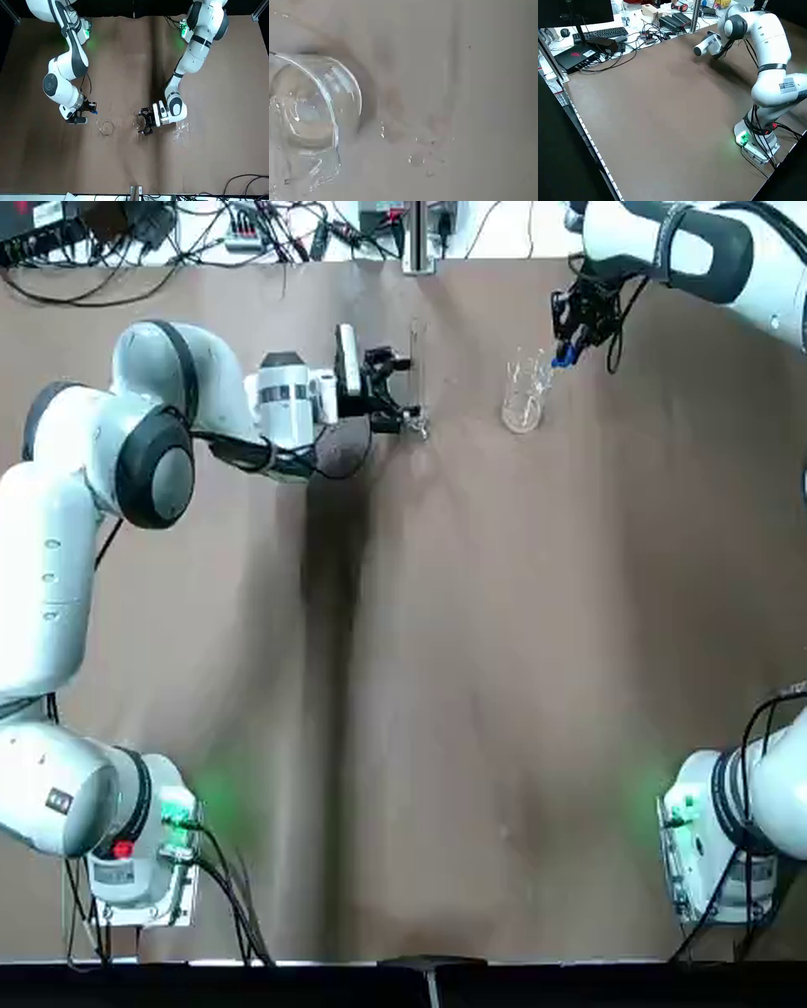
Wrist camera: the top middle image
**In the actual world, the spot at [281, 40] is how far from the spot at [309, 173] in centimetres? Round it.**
12

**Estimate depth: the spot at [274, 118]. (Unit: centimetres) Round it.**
34

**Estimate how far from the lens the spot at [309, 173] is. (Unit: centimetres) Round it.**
35

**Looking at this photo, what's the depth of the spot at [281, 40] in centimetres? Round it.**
34

